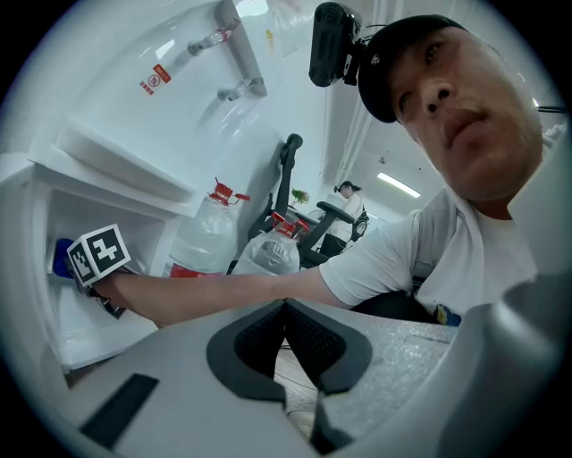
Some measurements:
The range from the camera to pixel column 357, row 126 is two hundred three centimetres.
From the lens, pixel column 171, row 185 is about sixteen centimetres away.
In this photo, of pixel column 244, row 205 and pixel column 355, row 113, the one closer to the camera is pixel column 244, row 205.
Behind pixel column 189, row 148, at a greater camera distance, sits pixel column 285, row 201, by sixty-two centimetres.
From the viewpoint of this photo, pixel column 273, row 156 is ninety-three centimetres away.
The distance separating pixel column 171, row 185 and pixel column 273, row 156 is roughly ninety centimetres.
